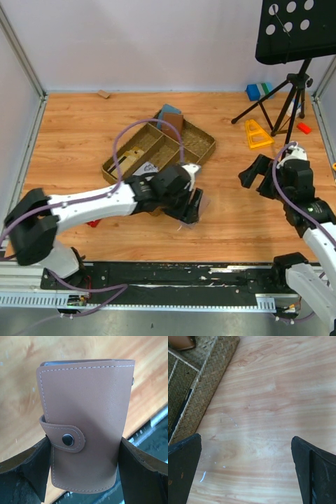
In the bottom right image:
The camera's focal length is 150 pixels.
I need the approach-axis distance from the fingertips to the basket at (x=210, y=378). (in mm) 186
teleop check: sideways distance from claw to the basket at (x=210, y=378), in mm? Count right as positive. -82
